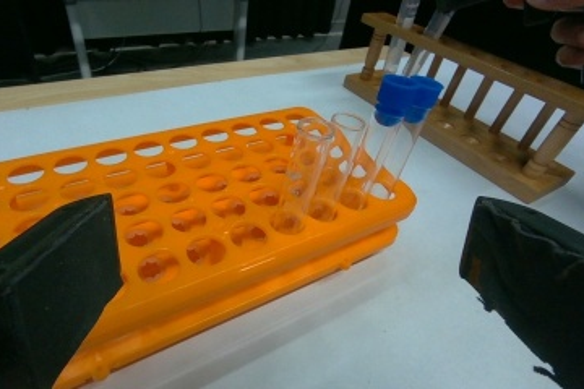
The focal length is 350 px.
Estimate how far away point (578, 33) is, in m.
0.255
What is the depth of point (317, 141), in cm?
15.0
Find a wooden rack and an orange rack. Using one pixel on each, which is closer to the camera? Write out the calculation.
Wooden rack: at (523, 167), depth: about 30.9 cm
Orange rack: at (190, 179), depth: about 20.1 cm
Depths: 20.1 < 30.9
Answer: orange rack
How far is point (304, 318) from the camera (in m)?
0.196
